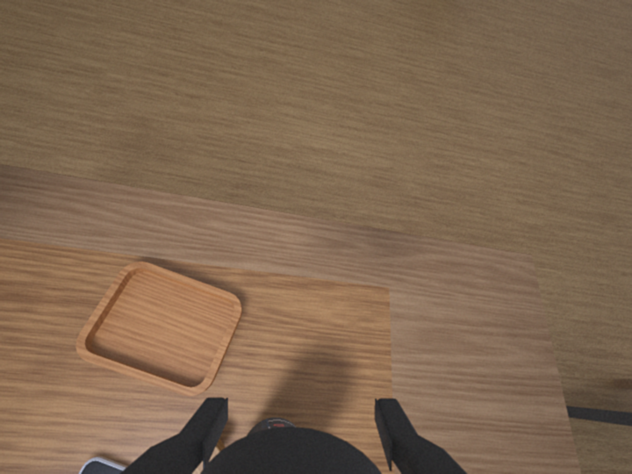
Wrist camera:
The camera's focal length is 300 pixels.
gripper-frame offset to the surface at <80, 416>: Left by 22.5 centimeters, down by 10.5 centimeters and forward by 15.3 centimeters.
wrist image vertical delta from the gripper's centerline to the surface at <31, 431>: Down by 11.3 centimeters.
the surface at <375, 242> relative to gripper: Right by 9.1 centimeters, up by 5.6 centimeters and forward by 30.1 centimeters.
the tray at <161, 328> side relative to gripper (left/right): Left.
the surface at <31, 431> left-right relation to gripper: Left.
